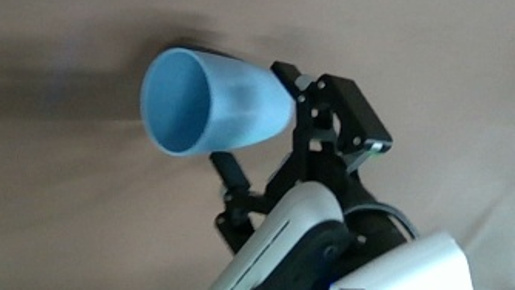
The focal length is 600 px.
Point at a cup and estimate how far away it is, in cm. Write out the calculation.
Pixel: (185, 82)
Endpoints: (216, 54), (216, 150)
Apparent size = 150 − 54 = 96 px
True size ≈ 6.7 cm
Depth = focal length × true size / apparent size = 600 × 6.7 / 96 = 41.9 cm
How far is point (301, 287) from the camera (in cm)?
34.3
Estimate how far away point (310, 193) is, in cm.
34.9
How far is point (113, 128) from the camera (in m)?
0.482
